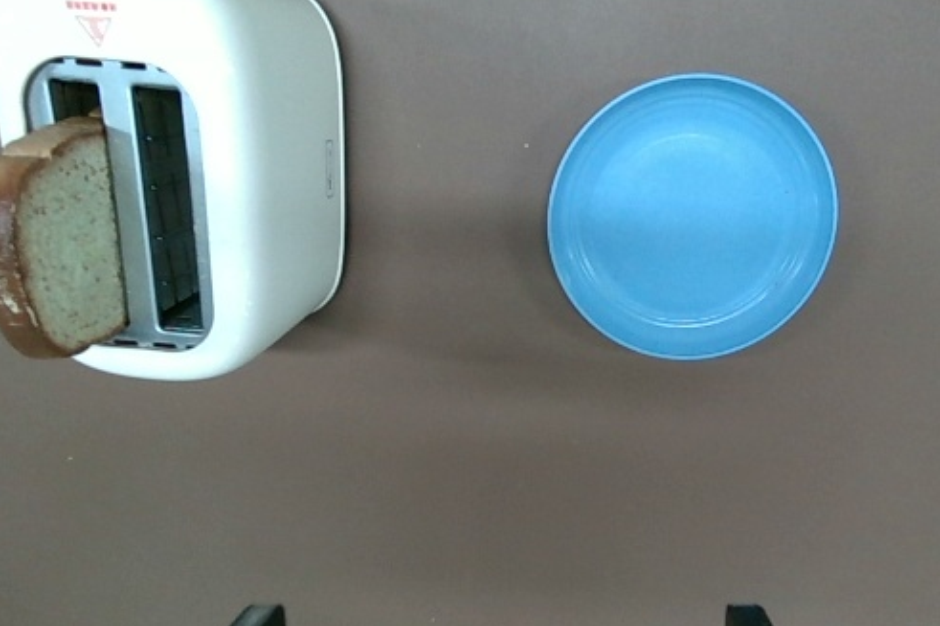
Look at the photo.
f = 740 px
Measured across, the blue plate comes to 20 centimetres.
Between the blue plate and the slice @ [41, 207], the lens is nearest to the slice.
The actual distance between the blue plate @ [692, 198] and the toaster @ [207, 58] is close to 31 centimetres.
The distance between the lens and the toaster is 36 centimetres.
